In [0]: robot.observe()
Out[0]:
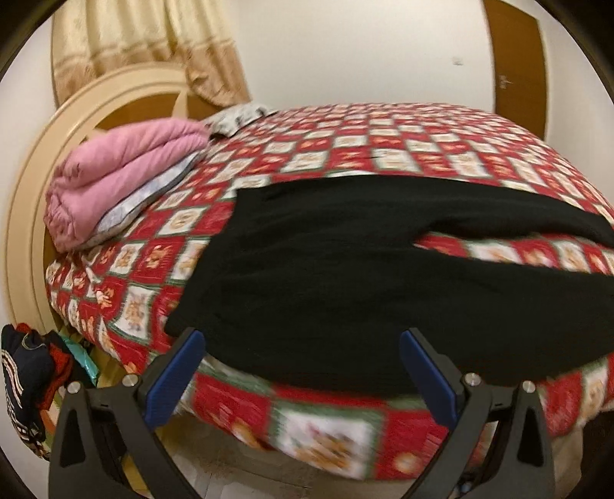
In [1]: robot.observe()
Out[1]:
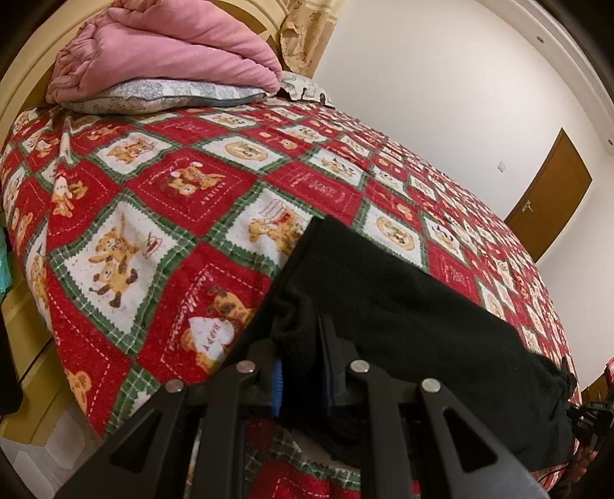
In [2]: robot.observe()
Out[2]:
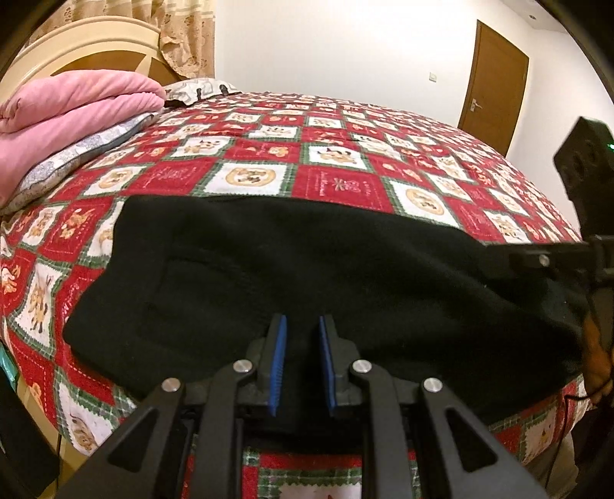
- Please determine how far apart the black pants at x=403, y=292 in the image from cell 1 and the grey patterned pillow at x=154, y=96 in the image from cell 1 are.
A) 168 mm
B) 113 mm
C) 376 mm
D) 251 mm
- C)
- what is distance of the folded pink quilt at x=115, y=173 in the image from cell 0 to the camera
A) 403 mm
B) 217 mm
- A)
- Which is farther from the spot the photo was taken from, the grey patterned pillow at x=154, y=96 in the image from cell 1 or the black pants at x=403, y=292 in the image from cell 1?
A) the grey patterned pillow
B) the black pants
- A)
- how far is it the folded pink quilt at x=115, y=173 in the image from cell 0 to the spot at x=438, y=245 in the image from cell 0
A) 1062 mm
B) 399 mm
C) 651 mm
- C)
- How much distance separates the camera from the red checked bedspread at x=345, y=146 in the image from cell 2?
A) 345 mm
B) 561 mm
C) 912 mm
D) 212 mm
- A)
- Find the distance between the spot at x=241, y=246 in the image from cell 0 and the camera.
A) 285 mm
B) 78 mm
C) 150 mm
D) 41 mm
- A)
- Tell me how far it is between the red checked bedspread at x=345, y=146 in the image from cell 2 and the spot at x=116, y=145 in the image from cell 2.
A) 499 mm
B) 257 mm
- A)
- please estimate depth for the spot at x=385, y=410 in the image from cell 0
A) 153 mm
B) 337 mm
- A)
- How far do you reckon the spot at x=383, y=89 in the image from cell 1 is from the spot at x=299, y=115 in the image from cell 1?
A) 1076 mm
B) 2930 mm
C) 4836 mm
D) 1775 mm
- D)
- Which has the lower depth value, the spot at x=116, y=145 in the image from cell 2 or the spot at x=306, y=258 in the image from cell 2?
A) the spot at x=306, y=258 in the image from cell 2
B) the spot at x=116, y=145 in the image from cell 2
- A)
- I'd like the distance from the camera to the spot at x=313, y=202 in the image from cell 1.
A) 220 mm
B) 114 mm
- A)
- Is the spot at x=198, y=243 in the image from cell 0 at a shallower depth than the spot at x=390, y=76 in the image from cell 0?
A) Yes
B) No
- A)
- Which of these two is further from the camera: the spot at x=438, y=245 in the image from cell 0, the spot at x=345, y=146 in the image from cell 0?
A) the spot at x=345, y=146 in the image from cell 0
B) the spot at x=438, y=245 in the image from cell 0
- A)
